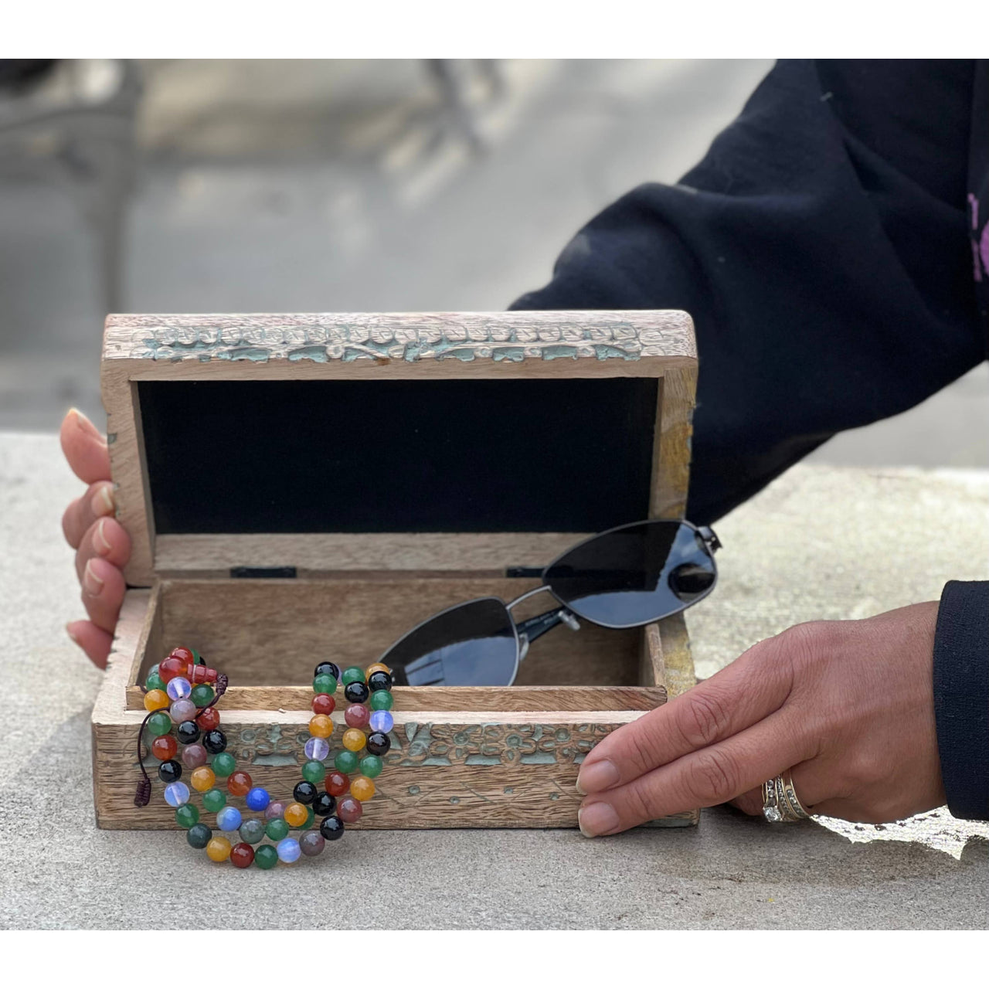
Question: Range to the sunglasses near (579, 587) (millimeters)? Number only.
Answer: 720

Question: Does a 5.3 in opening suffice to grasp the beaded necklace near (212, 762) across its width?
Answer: yes

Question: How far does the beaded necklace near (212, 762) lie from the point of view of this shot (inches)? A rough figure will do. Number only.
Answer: 25

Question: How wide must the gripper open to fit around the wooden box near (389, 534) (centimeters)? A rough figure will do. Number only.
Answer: 20

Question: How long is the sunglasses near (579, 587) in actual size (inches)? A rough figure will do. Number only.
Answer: 5

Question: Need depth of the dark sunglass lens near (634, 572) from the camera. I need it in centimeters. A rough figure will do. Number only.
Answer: 71

